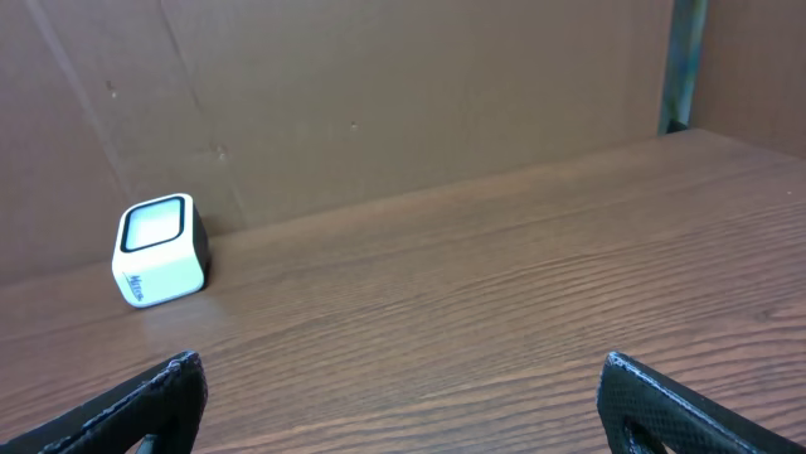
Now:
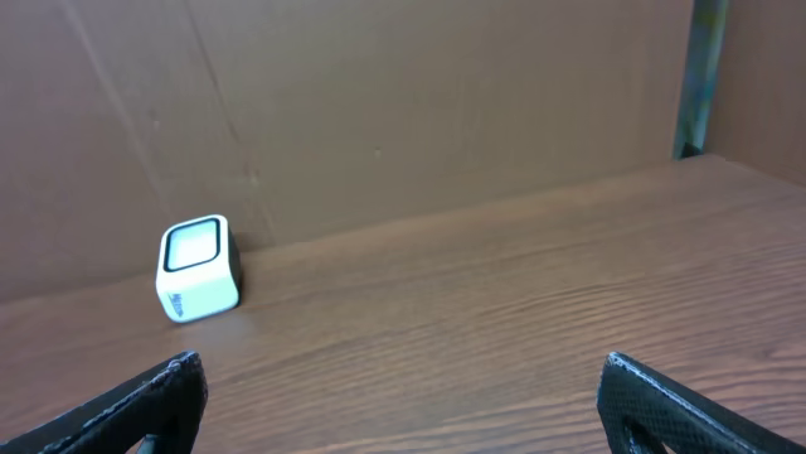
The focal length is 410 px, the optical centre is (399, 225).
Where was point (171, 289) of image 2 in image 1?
[129, 271]
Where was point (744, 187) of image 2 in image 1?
[732, 158]
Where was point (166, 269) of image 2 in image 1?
[124, 249]
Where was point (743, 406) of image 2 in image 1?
[746, 368]
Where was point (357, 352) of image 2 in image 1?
[330, 330]
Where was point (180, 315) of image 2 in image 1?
[140, 299]
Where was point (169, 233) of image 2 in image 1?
[128, 213]
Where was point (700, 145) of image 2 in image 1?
[686, 121]
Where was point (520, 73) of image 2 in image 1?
[502, 43]
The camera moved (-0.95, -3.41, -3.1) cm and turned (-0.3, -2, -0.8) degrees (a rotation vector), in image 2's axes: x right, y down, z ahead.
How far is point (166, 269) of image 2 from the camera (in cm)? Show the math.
Match in image 1: (124, 249)
Lens distortion: small
Corrected for the turn = (124, 249) rotated by (0.3, 2, 0.8) degrees = (144, 243)
Parallax in y = 243 - 269 = -26 px
Pixels from centre = 243 - 225 = 18 px
Depth = (focal length × move down - pixels from centre × move ahead) / parallax = (410 × (-3.41) - 18 × (-3.1)) / (-26) = (-1398.1 - (-55.8)) / (-26) = -1342.3 / (-26) = 51.6 cm
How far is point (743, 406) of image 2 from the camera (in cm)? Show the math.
Match in image 1: (746, 368)
Lens distortion: small
Corrected for the turn = (746, 368) rotated by (0.3, 2, 0.8) degrees = (769, 375)
Parallax in y = 375 - 406 = -31 px
Pixels from centre = 375 - 225 = 150 px
Depth = (focal length × move down - pixels from centre × move ahead) / parallax = (410 × (-3.41) - 150 × (-3.1)) / (-31) = (-1398.1 - (-465)) / (-31) = -933.1 / (-31) = 30.1 cm
